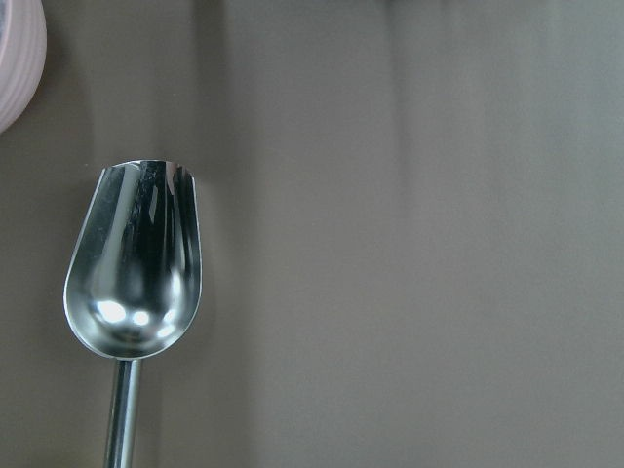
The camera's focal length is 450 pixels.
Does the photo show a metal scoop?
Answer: yes
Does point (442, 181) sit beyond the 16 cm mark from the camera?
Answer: yes
